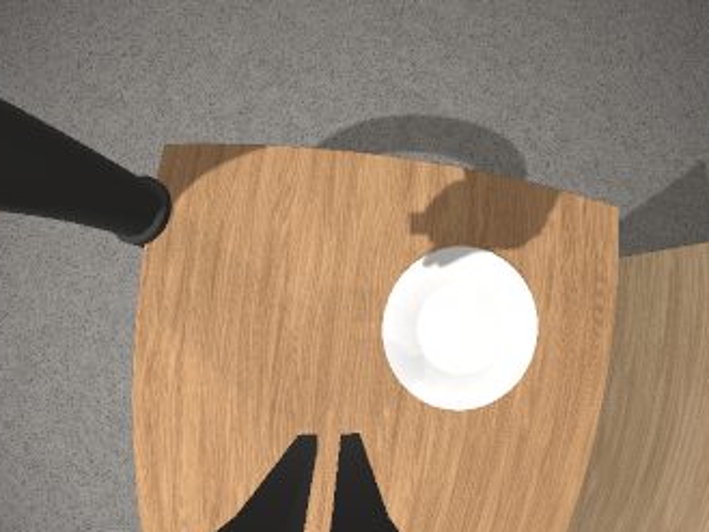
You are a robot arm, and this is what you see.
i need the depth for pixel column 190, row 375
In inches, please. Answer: Approximately 16.4 inches.
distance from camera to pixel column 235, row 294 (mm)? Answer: The depth is 429 millimeters.
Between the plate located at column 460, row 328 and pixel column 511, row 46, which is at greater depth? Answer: Pixel column 511, row 46, I'd say.
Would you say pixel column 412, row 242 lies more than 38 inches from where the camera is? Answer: no
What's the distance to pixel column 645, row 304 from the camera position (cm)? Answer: Close to 65.5 centimeters.
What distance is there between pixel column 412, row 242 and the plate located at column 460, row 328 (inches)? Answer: 4.5 inches or so.
